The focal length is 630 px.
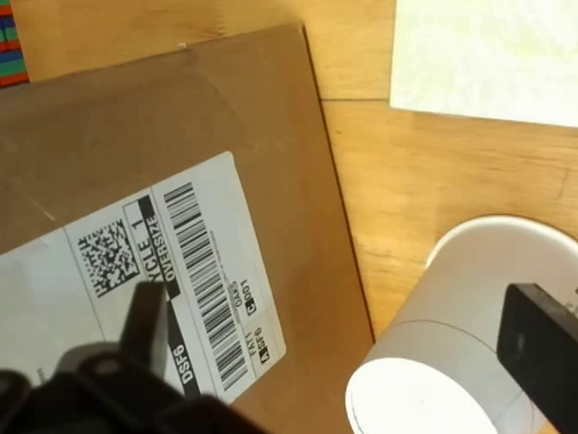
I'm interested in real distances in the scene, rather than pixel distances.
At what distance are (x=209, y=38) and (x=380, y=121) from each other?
0.125m

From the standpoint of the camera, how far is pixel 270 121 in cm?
32.1

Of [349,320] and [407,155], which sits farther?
[349,320]

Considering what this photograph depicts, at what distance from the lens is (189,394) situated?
0.285 meters

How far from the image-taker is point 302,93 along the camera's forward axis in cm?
34.1

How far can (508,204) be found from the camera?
0.309 meters

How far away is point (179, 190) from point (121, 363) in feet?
0.555

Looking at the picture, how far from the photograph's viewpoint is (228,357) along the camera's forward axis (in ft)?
0.993

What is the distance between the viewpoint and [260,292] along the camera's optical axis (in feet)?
1.047

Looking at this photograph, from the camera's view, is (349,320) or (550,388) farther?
(349,320)

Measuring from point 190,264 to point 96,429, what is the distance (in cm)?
17.6

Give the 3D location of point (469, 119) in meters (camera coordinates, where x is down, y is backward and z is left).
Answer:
(-0.046, -0.306, -0.083)

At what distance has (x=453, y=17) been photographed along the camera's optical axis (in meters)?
0.279

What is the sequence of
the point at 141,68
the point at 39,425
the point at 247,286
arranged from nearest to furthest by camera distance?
the point at 39,425 → the point at 141,68 → the point at 247,286

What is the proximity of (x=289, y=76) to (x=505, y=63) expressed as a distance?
0.108 m

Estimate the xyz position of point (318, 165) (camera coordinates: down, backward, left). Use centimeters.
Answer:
(-2.8, -35.1, -1.5)

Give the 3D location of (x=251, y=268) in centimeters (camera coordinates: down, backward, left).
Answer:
(2.6, -31.3, 1.9)

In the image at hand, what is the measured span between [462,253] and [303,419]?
12.8cm

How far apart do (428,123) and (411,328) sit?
0.116 meters

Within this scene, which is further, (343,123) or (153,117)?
(343,123)

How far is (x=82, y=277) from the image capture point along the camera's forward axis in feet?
0.789

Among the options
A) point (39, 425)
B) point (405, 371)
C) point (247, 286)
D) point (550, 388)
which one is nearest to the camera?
point (39, 425)

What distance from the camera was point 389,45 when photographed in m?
0.318
